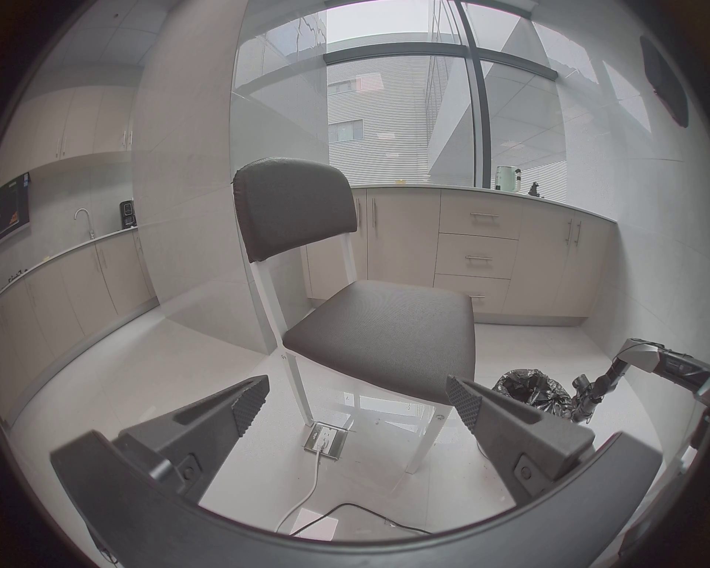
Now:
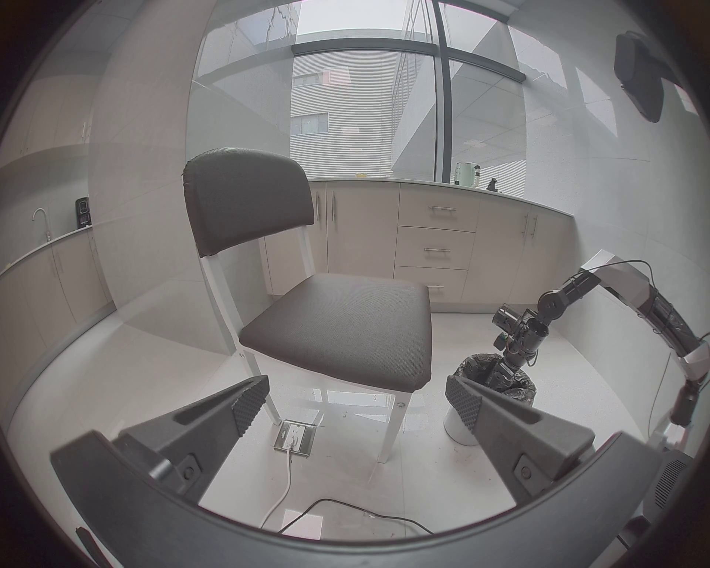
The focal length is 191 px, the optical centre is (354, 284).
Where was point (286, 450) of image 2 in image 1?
[316, 452]
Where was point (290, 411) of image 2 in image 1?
[323, 413]
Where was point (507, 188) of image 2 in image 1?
[549, 193]
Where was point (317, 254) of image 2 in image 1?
[357, 260]
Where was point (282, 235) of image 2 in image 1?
[323, 240]
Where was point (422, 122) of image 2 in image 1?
[457, 125]
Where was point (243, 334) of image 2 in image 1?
[287, 336]
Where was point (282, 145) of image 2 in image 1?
[321, 153]
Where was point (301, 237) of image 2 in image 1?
[343, 244]
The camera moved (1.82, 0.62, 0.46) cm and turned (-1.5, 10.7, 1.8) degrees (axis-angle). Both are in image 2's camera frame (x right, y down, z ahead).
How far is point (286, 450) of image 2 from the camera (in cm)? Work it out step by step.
Match in image 1: (316, 452)
Lens distortion: too large to triangulate
Depth ≈ 45.8 cm
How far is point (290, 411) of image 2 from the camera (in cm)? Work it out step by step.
Match in image 1: (323, 413)
Lens distortion: too large to triangulate
Depth ≈ 59.5 cm
